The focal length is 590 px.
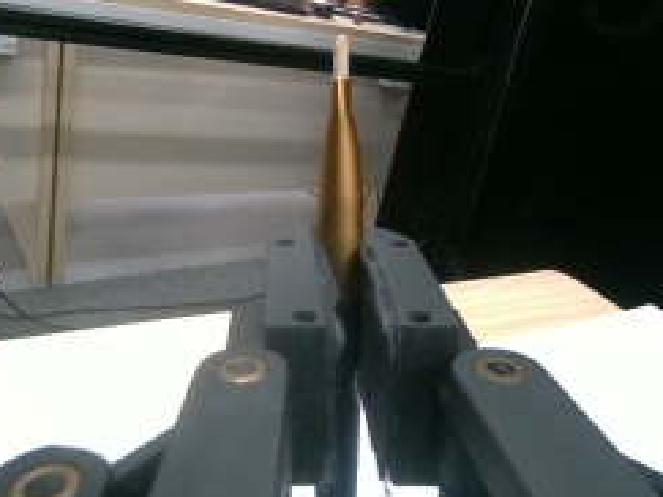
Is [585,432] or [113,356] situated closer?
[585,432]

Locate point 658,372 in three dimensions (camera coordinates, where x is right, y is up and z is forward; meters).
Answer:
(0.262, -0.100, 0.498)

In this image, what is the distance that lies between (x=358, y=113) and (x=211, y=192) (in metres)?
0.539

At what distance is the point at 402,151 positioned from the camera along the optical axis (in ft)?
4.830

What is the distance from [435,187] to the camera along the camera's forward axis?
1560mm

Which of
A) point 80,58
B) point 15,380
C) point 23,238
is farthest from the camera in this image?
point 23,238

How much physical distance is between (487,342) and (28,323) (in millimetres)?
1186

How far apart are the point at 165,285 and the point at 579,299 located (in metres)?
1.235

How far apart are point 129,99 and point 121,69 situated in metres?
0.075

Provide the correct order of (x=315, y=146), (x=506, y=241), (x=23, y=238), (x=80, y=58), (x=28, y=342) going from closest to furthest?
1. (x=28, y=342)
2. (x=80, y=58)
3. (x=23, y=238)
4. (x=506, y=241)
5. (x=315, y=146)

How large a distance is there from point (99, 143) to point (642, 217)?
1.242 metres

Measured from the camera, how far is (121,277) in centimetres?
160.5

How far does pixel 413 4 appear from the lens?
6.699 feet

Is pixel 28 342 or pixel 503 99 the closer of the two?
pixel 28 342

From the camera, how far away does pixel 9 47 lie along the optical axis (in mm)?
1129

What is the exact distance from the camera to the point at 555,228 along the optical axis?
151.5 centimetres

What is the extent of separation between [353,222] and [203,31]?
3.206ft

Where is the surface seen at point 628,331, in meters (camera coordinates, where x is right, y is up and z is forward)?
(0.263, -0.074, 0.550)

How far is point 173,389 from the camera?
0.357 m

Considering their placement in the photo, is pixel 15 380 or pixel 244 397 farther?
pixel 15 380

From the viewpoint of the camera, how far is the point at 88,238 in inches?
63.76

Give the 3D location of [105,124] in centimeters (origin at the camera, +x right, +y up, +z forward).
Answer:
(-53.8, 29.5, 136.0)

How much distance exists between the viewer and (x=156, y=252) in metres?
1.727
